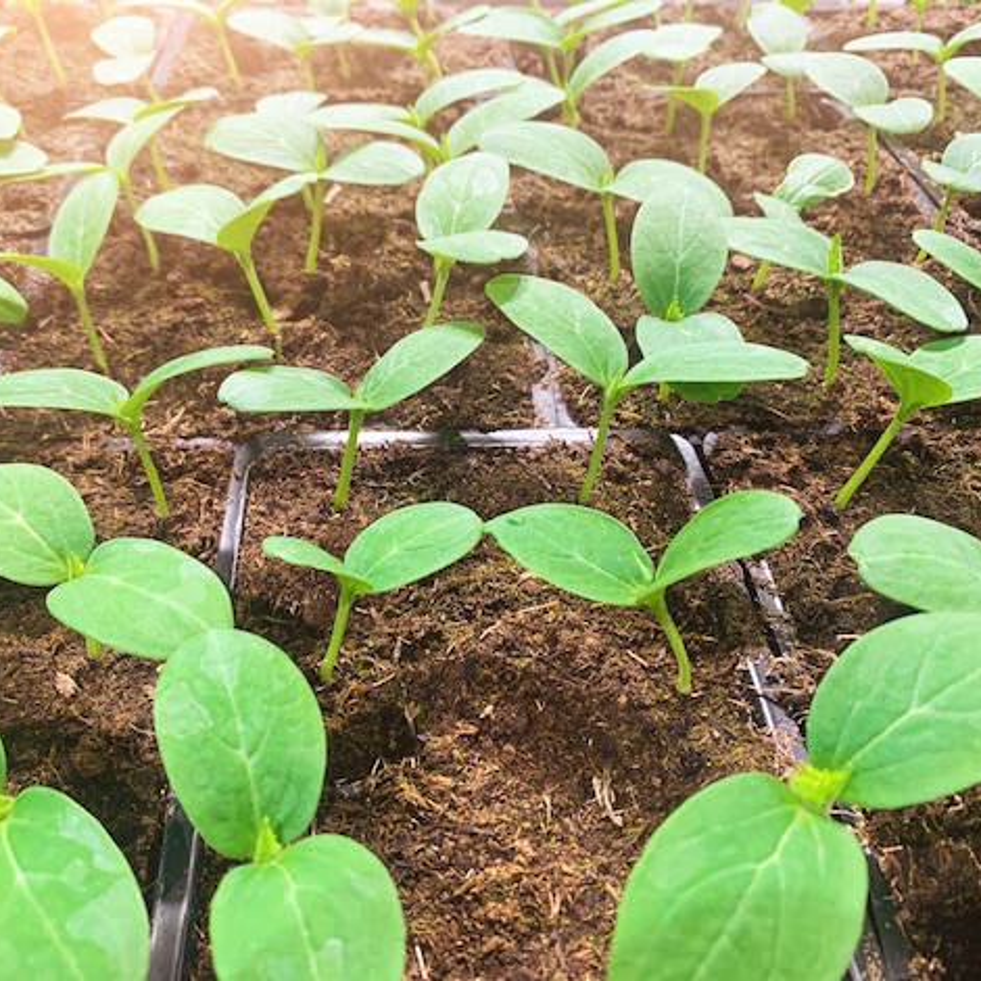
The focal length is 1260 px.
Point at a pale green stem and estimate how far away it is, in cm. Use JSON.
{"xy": [875, 456], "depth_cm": 28.9}
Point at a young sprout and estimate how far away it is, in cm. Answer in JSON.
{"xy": [264, 815], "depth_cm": 20.2}
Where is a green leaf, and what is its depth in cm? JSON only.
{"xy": [938, 706], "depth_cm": 19.7}
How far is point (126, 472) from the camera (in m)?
0.308
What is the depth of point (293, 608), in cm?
27.8
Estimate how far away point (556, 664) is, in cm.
26.5
